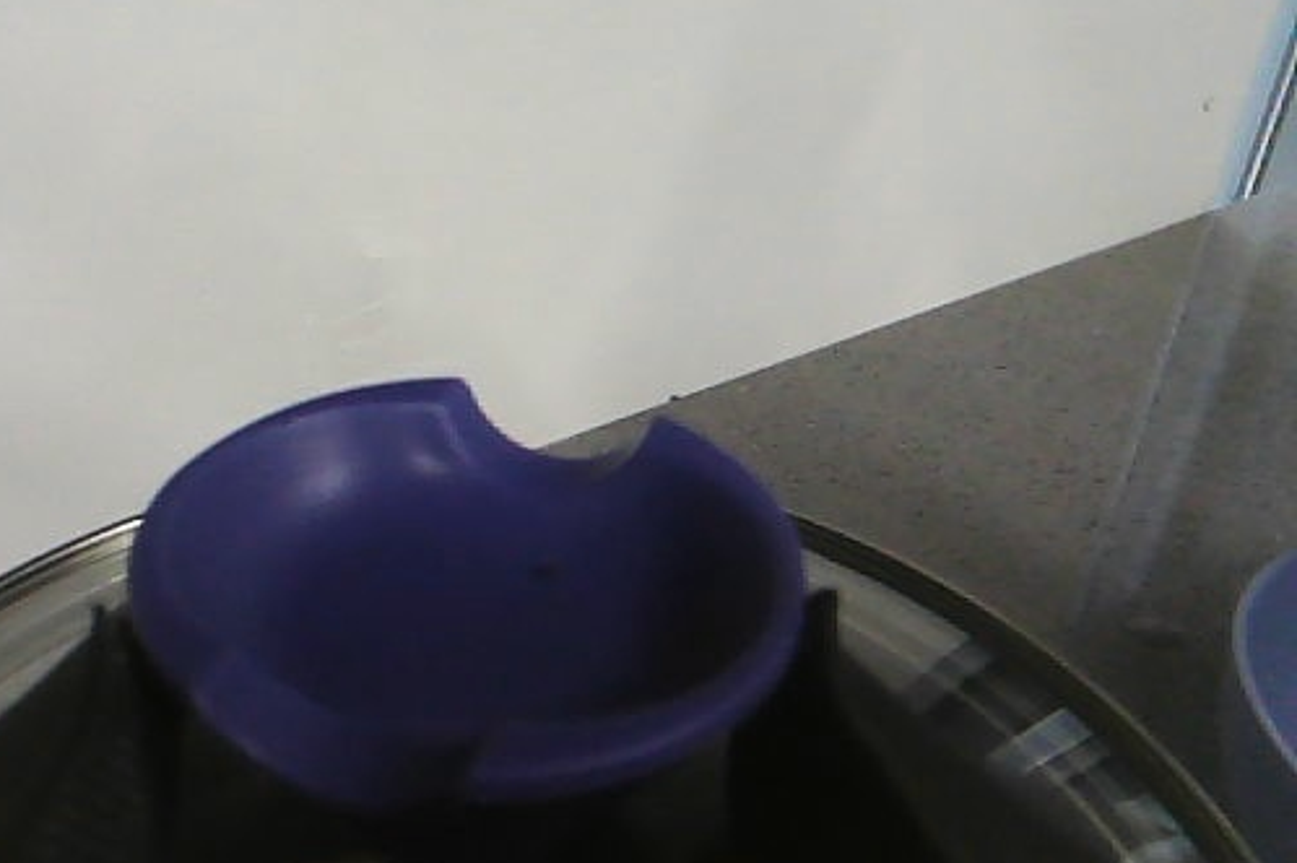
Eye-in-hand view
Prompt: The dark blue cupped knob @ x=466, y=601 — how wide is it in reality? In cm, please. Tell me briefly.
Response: That'd be about 5.2 cm.

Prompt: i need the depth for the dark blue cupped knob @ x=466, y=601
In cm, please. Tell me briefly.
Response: Roughly 11.7 cm from the viewpoint.

